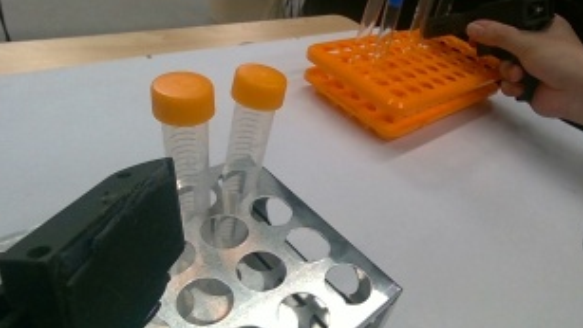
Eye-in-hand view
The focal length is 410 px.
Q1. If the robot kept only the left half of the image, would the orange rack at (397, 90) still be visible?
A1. No

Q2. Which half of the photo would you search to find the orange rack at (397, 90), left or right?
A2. Right

